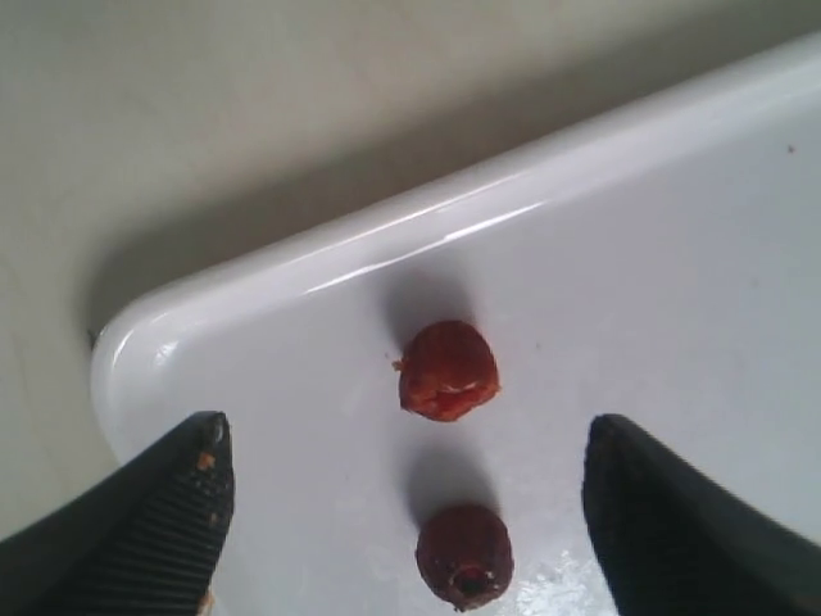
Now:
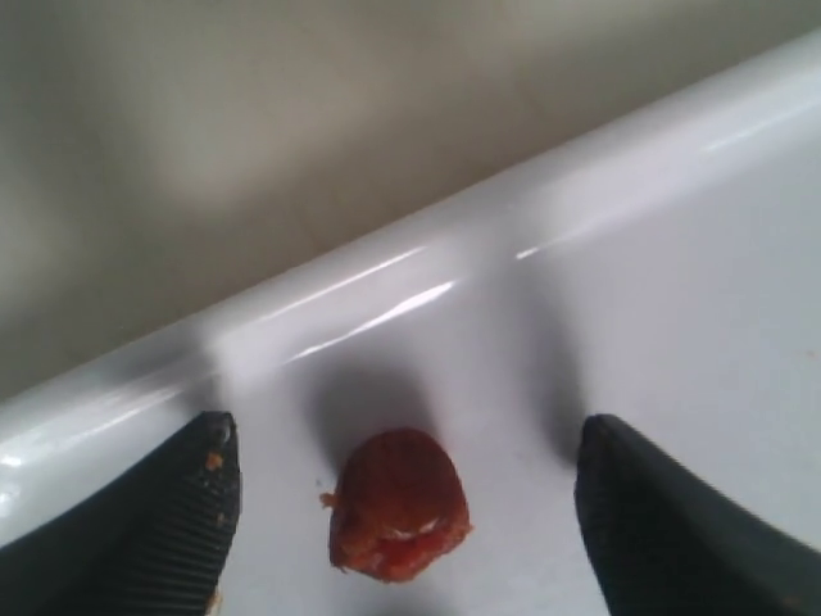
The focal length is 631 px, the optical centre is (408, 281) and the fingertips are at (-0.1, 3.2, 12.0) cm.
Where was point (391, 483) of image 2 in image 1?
[446, 356]
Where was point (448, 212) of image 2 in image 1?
[492, 168]
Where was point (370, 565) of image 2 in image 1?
[427, 409]
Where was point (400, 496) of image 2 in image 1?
[451, 364]
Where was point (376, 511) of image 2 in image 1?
[434, 373]
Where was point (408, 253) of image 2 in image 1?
[458, 198]
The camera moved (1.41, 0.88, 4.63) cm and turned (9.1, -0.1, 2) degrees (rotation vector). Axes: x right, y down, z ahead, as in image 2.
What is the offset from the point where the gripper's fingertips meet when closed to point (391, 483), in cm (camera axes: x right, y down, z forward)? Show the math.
In image 1: (446, 356)
Lens distortion: small
Without the rotation = (446, 356) rotated by (-9.1, 0.1, -2) degrees = (453, 459)
Parallax in x = 453 - 391 = 62 px
Pixels from centre = 453 - 408 = 45 px
Depth = (focal length * move right - pixels from centre * move ahead) / parallax = (631 * 1.41 - 45 * 4.63) / 62 = (889.71 - 208.35) / 62 = 681.36 / 62 = 11.0 cm
Right of the camera = (x - centre x) * depth / focal length = (391 - 408) * 11.0 / 631 = -0.3 cm
Down from the camera = (y - centre y) * depth / focal length = (483 - 281) * 11.0 / 631 = 3.5 cm
From the fingertips = (right, down, depth) - fingertips = (-0.3, 3.5, 11.0) - (-0.1, 3.2, 12.0) = (-0.2, 0.3, -1.0) cm
If I closed now, would that point be between the fingertips? yes
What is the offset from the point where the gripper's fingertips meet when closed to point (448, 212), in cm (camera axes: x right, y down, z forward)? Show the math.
In image 1: (492, 168)
Lens distortion: small
Without the rotation = (492, 168) rotated by (-9.1, 0.1, -2) degrees = (490, 267)
Parallax in y = 267 - 212 = 55 px
Pixels from centre = 267 - 281 = -14 px
Depth = (focal length * move down - pixels from centre * move ahead) / parallax = (631 * 0.88 - (-14) * 4.63) / 55 = (555.28 - (-64.82)) / 55 = 620.1 / 55 = 11.3 cm
Right of the camera = (x - centre x) * depth / focal length = (448 - 408) * 11.3 / 631 = 0.7 cm
Down from the camera = (y - centre y) * depth / focal length = (212 - 281) * 11.3 / 631 = -1.2 cm
From the fingertips = (right, down, depth) - fingertips = (0.7, -1.2, 11.3) - (-0.1, 3.2, 12.0) = (0.8, -4.4, -0.7) cm
If I closed now, would that point be between the fingertips? no
